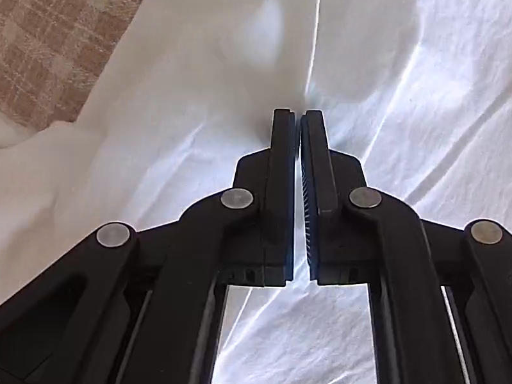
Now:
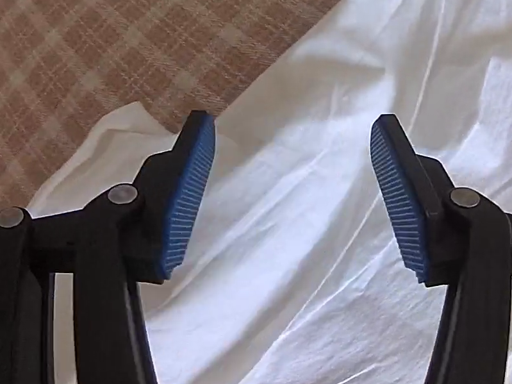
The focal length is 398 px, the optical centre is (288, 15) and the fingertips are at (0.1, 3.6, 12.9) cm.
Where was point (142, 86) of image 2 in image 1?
[25, 85]
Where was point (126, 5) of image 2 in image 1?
out of view
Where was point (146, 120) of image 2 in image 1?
out of view
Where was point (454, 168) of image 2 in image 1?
[399, 113]
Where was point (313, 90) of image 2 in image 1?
[175, 44]
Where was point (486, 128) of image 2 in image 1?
[435, 46]
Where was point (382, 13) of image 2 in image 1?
out of view
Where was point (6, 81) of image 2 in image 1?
out of view
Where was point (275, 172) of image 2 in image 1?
[134, 166]
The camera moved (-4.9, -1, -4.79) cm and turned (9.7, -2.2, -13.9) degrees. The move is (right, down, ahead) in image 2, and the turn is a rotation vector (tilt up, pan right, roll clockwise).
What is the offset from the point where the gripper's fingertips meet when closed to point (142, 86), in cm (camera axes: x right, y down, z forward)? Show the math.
In image 1: (25, 85)
Lens distortion: too large to triangulate
Estimated depth ≈ 20.9 cm
Right of the camera ≈ -8.1 cm
Down from the camera ≈ 4.0 cm
From the fingertips = (right, down, depth) − fingertips = (-8.1, 4.0, 20.9) − (0.1, 3.6, 12.9) = (-8.2, 0.4, 8.0) cm
Would closing now pinch that exact spot? no
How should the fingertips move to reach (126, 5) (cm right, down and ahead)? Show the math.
In image 1: out of view, so can't triangulate
Estimated depth ≈ 23.7 cm
Right of the camera ≈ -10.2 cm
Down from the camera ≈ -0.6 cm
From the fingertips = (right, down, depth) − fingertips = (-10.2, -0.6, 23.7) − (0.1, 3.6, 12.9) = (-10.3, -4.2, 10.8) cm
Would closing now pinch that exact spot? no
